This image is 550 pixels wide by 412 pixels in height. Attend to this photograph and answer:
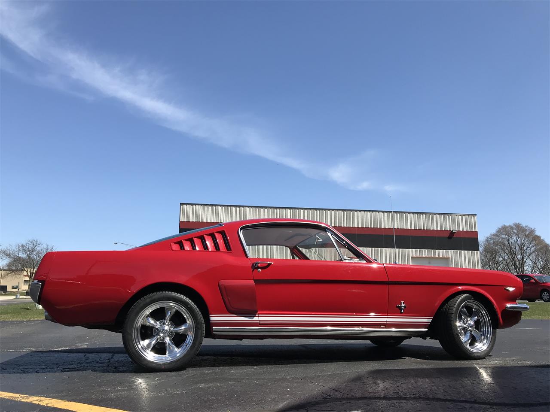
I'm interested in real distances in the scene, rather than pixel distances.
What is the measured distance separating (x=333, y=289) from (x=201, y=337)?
52.7 inches

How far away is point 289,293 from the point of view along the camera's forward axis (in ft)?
13.0

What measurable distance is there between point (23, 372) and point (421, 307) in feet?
12.6

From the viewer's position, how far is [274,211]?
107 feet

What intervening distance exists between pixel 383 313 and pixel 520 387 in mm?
1355

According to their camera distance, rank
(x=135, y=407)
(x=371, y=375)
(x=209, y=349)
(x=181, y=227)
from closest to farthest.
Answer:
1. (x=135, y=407)
2. (x=371, y=375)
3. (x=209, y=349)
4. (x=181, y=227)

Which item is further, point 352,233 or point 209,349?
point 352,233

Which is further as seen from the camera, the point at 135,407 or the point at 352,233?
the point at 352,233

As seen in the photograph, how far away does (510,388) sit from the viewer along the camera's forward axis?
3098 mm

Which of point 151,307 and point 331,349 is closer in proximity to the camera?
point 151,307

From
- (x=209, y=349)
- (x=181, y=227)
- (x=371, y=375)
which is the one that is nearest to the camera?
(x=371, y=375)

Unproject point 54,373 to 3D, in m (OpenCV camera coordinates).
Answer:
(-1.89, 1.44, 3.55)

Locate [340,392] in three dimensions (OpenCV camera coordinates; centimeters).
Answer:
(46, 131, 290)

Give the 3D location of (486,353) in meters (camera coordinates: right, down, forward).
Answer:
(2.27, 1.58, 4.44)

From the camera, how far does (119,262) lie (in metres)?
3.66

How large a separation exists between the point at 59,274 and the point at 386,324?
122 inches

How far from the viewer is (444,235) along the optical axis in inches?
1369

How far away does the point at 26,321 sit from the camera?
9609 mm

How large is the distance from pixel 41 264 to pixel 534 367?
4.64 meters

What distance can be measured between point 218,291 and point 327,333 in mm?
1137

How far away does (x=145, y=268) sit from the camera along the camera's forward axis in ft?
12.1

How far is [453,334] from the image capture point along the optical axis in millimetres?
4305

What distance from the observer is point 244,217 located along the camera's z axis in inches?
1243
